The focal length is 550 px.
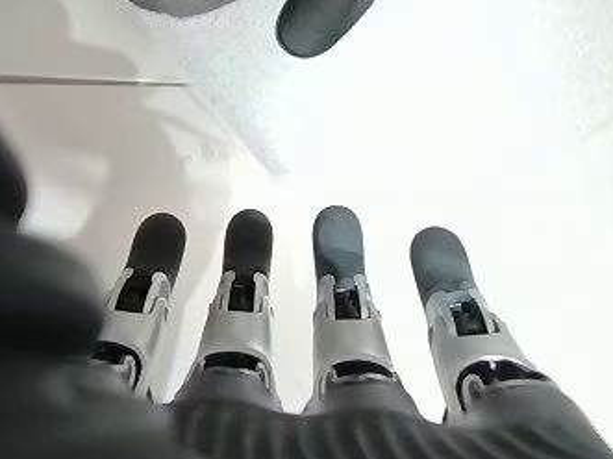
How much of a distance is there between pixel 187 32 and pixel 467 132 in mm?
301

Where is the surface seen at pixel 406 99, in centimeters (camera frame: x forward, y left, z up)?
(57.3, -9.9, 13.2)

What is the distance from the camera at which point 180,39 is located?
54.7cm

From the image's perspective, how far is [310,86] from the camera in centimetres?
56.5

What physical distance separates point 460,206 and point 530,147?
0.089 m

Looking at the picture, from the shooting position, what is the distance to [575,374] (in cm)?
65.7

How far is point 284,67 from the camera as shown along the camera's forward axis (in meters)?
0.559

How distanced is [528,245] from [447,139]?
14.7 cm

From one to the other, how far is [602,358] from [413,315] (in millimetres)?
215

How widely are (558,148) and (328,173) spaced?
0.758 feet

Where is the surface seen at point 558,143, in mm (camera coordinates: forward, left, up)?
(589, -252, 87)

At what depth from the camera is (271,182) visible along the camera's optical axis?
1.901 feet

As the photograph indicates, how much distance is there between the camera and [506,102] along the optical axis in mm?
577

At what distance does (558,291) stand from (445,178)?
0.180 m

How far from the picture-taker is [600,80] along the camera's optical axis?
1.876 feet

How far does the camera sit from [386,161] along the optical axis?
589 millimetres

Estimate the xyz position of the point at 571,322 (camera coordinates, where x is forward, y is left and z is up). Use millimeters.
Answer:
(641, -289, -103)

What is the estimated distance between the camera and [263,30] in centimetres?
54.9
